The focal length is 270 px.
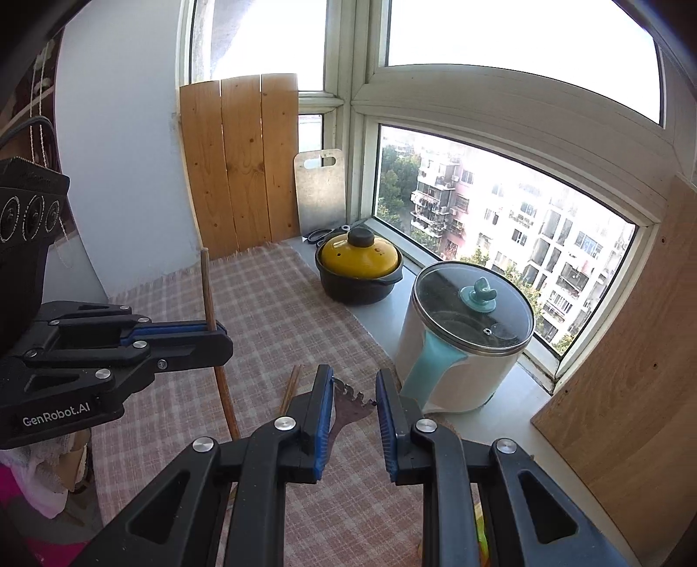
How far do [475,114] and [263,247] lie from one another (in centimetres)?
57.3

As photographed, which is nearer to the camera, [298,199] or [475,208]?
[475,208]

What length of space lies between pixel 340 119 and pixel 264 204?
0.996 feet

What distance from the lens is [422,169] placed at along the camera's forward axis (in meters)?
0.551

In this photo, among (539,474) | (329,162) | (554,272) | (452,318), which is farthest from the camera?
(329,162)

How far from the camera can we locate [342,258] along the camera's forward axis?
46.9 centimetres

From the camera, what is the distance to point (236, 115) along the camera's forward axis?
1.442ft

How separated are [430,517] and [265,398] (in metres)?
0.348

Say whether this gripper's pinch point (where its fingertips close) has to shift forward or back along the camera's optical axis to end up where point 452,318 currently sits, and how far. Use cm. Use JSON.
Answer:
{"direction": "forward", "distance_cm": 15.1}

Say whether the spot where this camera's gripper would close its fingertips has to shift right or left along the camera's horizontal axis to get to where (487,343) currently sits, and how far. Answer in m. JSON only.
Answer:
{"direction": "right", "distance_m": 0.142}

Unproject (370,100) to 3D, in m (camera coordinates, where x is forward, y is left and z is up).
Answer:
(0.502, -0.047, 0.481)

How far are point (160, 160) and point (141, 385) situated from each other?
578 mm

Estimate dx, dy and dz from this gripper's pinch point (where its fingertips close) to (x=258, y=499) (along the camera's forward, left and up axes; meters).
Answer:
(-0.081, 0.023, -0.010)

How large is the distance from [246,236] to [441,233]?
1.580 feet

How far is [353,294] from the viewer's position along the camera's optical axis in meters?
0.483

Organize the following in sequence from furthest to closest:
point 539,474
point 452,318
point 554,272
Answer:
point 554,272, point 452,318, point 539,474

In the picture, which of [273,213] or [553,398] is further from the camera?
[273,213]

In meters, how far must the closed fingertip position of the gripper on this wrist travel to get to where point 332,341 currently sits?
0.314

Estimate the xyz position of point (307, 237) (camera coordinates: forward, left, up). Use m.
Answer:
(0.709, 0.117, 0.181)

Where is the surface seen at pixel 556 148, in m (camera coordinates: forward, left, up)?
(0.236, -0.278, 0.209)

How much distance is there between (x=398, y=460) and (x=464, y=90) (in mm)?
502

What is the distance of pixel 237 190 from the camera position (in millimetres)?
555

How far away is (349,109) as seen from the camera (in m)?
0.568

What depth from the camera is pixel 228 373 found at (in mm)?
380

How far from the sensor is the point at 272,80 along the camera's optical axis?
423mm

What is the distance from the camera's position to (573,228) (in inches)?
12.03

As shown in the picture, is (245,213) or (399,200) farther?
(399,200)
